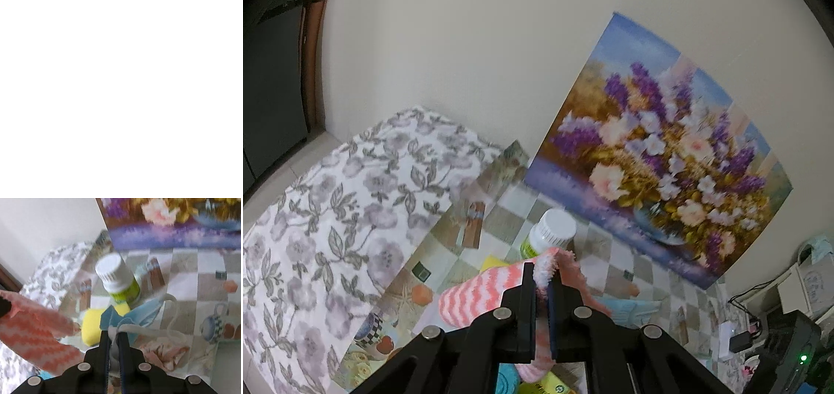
distance camera the sock near (35,330)
a. 118 mm
b. 380 mm
c. 212 mm
d. 680 mm
a
distance camera the pinkish cloth near (164,353)
a. 224 mm
b. 439 mm
a
distance camera the checkered tablecloth near (240,275)
a. 165 mm
b. 263 mm
b
distance camera the yellow sponge near (93,325)
a. 304 mm
b. 665 mm
a
distance camera pixel (127,353)
a. 289 mm
b. 162 mm
c. 91 mm
d. 51 mm
c
